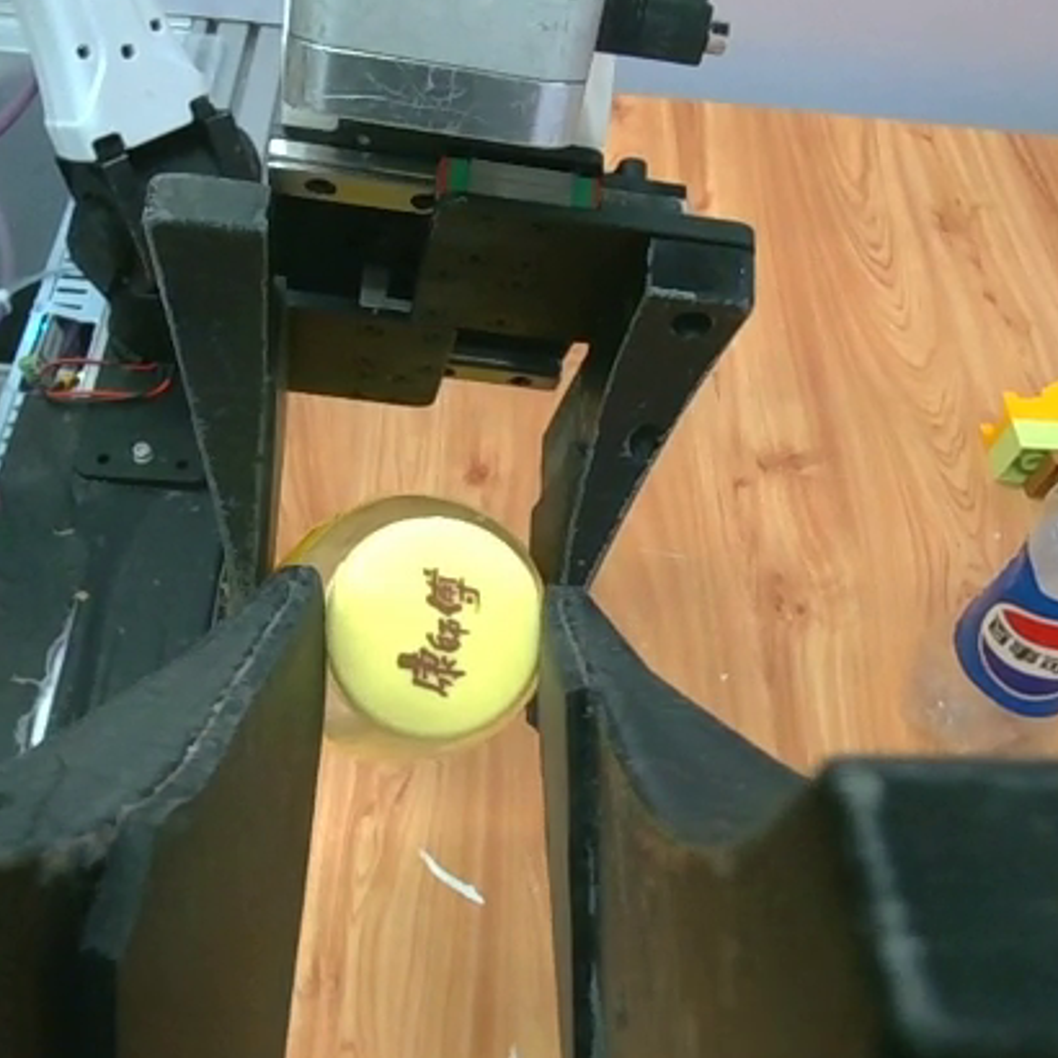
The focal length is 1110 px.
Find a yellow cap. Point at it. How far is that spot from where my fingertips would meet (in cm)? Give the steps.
Where the fingertips would meet: pixel (432, 603), depth ≈ 14.9 cm
Yellow cap: pixel (429, 589), depth ≈ 14.5 cm
Forward = object depth - fingertip depth = 14.5 - 14.9 = -0.4 cm
Right of the fingertips ≈ 0.0 cm
Down from the fingertips ≈ -0.2 cm
Distance = √(forward² + right² + down²) = √((-0.4)² + 0.0² + (-0.2)²) = 0.4 cm
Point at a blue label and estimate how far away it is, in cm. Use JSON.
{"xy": [1038, 643], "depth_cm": 42.4}
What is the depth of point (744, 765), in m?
0.085
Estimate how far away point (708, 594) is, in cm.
55.4
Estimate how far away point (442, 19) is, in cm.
14.5
